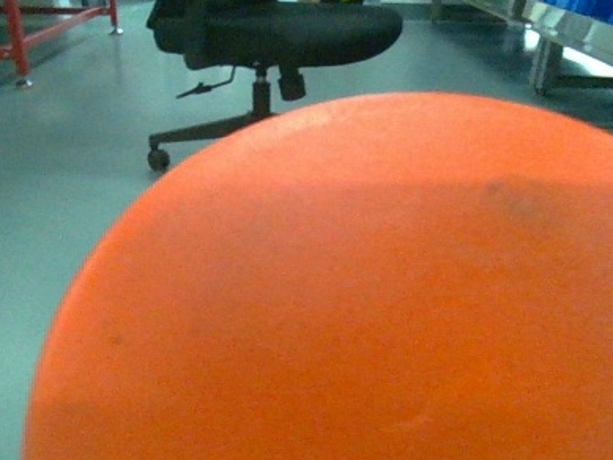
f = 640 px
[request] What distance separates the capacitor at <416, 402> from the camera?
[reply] 0.069 metres
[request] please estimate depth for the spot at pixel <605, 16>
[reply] 2.130 metres
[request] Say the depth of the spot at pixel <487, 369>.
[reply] 0.072 metres
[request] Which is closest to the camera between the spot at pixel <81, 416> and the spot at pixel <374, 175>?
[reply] the spot at pixel <81, 416>
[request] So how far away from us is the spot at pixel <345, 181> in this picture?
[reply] 0.090 metres
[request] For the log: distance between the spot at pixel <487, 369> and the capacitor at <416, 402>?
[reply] 0.009 metres
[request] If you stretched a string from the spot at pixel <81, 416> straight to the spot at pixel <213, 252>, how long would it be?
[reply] 0.026 metres
